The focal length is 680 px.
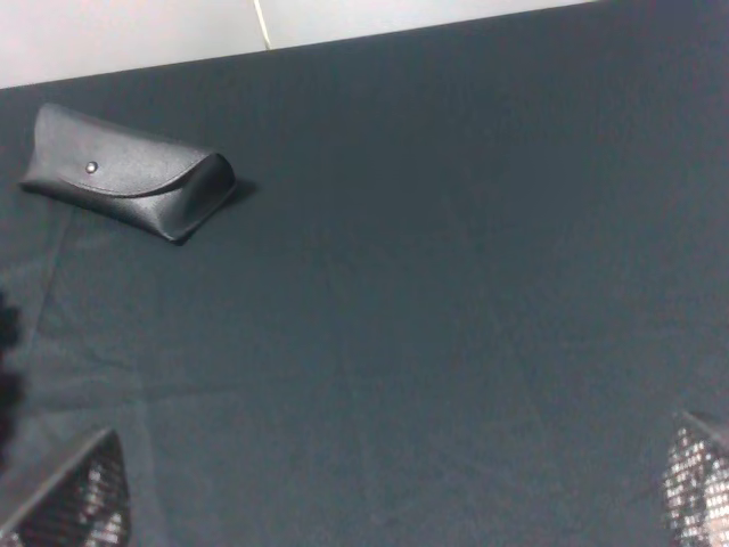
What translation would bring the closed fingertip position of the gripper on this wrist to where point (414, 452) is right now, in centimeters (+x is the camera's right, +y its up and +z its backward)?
(2.3, -6.3, -24.7)

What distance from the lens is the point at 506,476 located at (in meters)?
0.352

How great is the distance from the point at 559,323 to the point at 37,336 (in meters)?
0.331

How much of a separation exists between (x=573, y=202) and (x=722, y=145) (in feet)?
0.392

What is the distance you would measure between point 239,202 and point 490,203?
184mm

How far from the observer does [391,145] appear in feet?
1.761

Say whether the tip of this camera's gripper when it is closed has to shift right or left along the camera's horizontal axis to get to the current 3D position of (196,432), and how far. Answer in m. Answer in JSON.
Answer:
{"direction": "left", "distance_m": 0.098}

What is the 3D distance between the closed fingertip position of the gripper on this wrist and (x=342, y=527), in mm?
245

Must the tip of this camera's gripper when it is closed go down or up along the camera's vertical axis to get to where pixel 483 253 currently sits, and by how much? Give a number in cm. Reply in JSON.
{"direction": "up", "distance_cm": 4.6}

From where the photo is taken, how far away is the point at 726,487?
100 mm

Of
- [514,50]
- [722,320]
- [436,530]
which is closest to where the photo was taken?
[436,530]

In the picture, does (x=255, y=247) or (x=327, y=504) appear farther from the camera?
(x=255, y=247)

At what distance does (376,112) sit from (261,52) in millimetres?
154

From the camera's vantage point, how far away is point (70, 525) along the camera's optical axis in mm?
94

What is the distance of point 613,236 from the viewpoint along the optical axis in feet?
1.468

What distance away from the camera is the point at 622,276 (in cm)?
42.5

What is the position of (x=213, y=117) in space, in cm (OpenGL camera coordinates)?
(-12.6, 13.6, -58.7)

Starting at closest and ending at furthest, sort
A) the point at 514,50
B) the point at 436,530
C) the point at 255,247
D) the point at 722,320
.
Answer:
the point at 436,530, the point at 722,320, the point at 255,247, the point at 514,50

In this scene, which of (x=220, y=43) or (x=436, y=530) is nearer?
(x=436, y=530)

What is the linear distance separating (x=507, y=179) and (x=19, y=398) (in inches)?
13.83

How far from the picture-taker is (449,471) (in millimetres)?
358

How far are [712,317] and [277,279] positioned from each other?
0.265m

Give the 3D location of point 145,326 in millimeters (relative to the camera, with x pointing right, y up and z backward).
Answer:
(-140, -32, -445)

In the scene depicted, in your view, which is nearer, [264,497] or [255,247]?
[264,497]

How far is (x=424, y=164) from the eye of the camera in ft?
1.696

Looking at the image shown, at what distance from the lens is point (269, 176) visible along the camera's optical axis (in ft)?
1.735

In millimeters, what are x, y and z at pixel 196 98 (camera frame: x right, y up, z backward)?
(-146, 158, -609)
